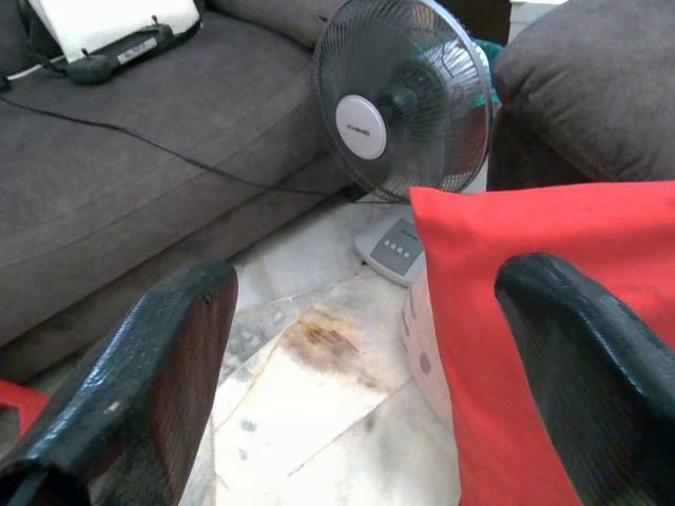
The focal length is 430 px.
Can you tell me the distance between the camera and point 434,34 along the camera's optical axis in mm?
535

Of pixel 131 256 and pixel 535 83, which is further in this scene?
pixel 131 256

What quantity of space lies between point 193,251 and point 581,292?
2.742 feet

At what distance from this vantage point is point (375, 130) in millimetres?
604

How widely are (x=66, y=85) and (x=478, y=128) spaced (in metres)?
0.70

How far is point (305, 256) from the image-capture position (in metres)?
0.99

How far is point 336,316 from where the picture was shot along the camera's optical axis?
34.48 inches

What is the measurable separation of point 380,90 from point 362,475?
60.4 centimetres

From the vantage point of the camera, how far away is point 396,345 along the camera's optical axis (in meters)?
0.82

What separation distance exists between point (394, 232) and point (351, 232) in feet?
0.42

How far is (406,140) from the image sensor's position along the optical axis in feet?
2.06

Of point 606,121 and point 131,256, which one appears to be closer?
point 606,121

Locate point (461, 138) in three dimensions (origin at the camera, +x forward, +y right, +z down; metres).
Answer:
(0.598, 0.169, -0.159)

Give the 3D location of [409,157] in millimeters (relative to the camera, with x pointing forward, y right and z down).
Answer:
(632, 102, -140)

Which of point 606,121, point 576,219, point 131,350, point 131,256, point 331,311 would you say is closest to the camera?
point 131,350

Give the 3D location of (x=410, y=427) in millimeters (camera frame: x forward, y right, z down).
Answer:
(732, 120, 303)

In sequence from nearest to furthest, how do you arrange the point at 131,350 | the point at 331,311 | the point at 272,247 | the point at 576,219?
1. the point at 131,350
2. the point at 576,219
3. the point at 331,311
4. the point at 272,247

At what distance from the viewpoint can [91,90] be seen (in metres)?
0.73

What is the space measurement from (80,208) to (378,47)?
50.3cm

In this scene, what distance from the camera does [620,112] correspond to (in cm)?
37.2

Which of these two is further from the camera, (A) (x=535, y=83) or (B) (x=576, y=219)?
(A) (x=535, y=83)

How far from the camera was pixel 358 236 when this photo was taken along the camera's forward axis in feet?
3.18

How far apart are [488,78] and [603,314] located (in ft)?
1.73
